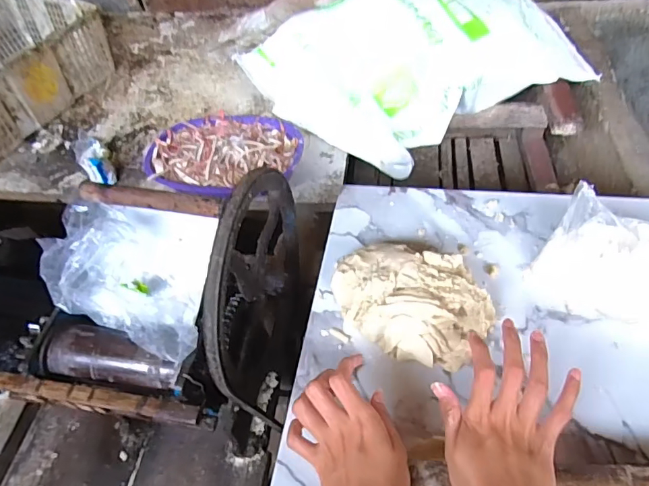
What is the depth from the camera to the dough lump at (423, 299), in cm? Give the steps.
Edges: (335, 300), (492, 301)
Real size across the line of sight ~ 16.2 cm
Apparent size = sqrt((492 - 335)**2 + (301 - 300)**2) = 157 px
Focal length ~ 470 px
Depth = focal length * real size / apparent size = 470 * 16.2 / 157 = 48.5 cm
